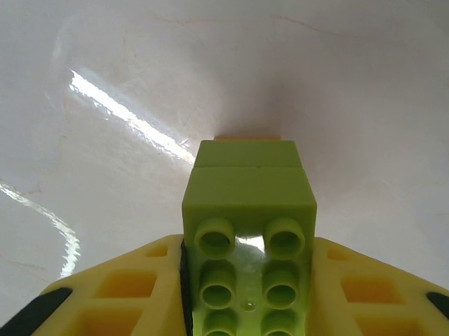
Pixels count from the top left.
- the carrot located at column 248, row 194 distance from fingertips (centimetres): 2.3
